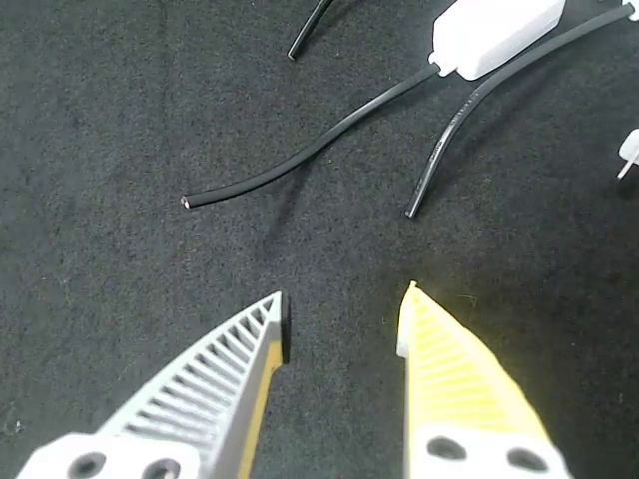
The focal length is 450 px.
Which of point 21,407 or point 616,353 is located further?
point 21,407

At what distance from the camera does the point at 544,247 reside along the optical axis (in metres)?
0.17

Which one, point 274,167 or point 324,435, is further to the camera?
point 274,167

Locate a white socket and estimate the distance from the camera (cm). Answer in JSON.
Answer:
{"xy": [494, 30], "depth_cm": 18.1}

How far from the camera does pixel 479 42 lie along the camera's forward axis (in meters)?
0.18

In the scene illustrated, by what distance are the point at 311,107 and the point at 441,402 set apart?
0.15 m

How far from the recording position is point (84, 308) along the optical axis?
0.20 metres

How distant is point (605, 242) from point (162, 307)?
172mm

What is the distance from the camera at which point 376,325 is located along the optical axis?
16.9 cm

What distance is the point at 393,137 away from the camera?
0.640ft

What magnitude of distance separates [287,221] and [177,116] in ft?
0.28

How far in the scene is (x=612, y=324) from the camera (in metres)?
0.15

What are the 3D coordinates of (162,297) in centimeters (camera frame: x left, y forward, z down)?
(6.2, 19.2, 2.6)

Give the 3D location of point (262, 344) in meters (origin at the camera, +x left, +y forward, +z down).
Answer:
(0.011, 0.106, 0.026)

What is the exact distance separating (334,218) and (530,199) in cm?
7.5

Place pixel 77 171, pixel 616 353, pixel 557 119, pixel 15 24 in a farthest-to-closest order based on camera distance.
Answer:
pixel 15 24
pixel 77 171
pixel 557 119
pixel 616 353

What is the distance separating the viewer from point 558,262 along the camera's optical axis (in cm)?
16.3

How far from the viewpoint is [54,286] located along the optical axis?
0.21 m
